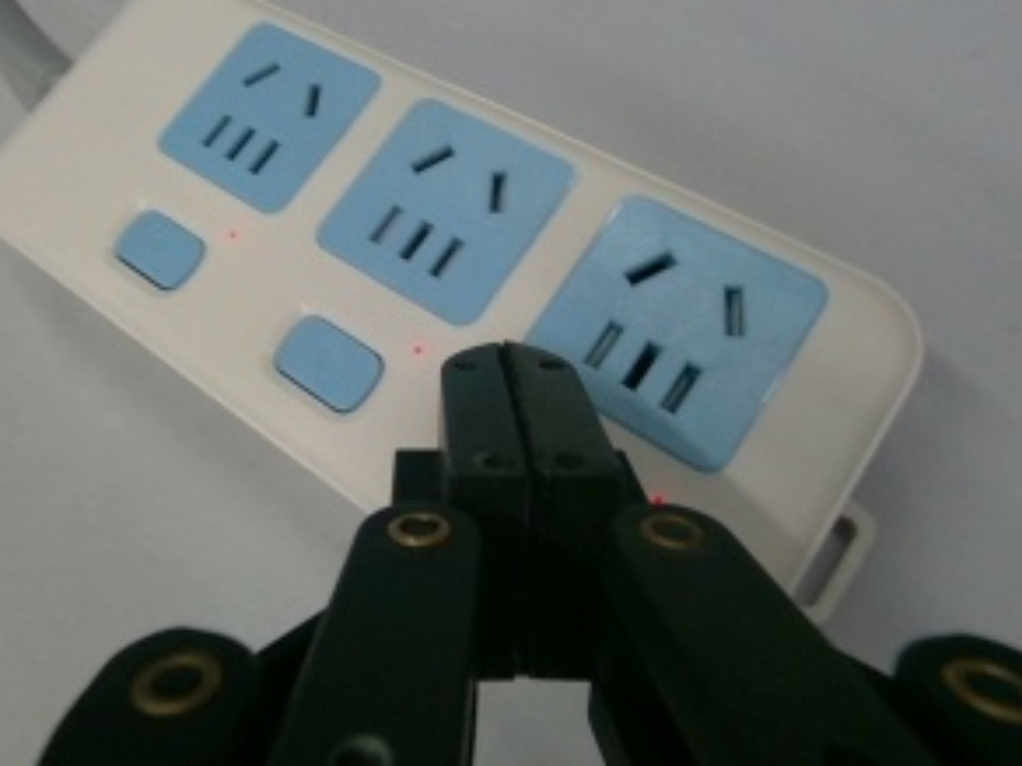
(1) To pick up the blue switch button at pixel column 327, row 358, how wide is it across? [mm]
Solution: 11 mm
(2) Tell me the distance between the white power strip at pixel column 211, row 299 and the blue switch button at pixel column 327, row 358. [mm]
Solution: 25 mm
